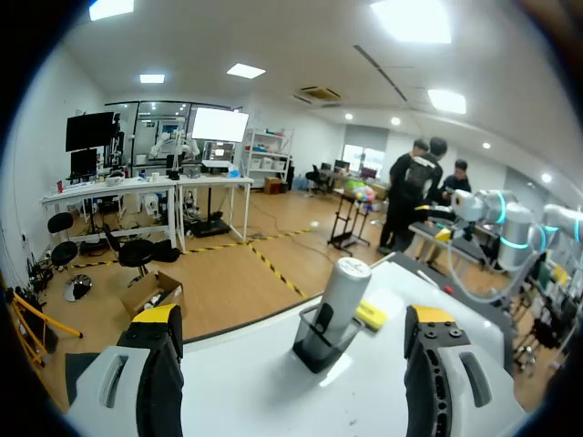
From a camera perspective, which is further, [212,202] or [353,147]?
[353,147]

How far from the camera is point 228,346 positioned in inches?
10.67

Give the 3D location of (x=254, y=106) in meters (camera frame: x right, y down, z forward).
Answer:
(-1.020, -2.907, 4.031)

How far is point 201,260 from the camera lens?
1.694 meters

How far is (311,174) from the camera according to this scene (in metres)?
4.801

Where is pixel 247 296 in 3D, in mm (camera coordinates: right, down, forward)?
(-382, 559, 1410)

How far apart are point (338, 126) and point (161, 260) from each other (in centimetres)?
575.4

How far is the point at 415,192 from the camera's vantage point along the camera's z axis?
1575 millimetres

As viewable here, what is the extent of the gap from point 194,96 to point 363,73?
429.1cm

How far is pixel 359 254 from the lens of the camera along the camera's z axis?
2.416 m

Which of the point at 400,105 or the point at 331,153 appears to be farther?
the point at 331,153

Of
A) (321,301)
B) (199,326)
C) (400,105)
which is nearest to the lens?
(321,301)

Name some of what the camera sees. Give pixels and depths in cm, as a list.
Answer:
- probe [343, 289]: 21.1 cm
- holder [313, 341]: 23.8 cm

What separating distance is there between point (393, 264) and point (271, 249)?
1.642 m

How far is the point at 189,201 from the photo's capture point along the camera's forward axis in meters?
2.629

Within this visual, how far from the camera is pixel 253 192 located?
14.550 feet

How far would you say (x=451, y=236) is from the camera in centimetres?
36.7

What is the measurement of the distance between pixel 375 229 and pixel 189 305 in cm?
327.8
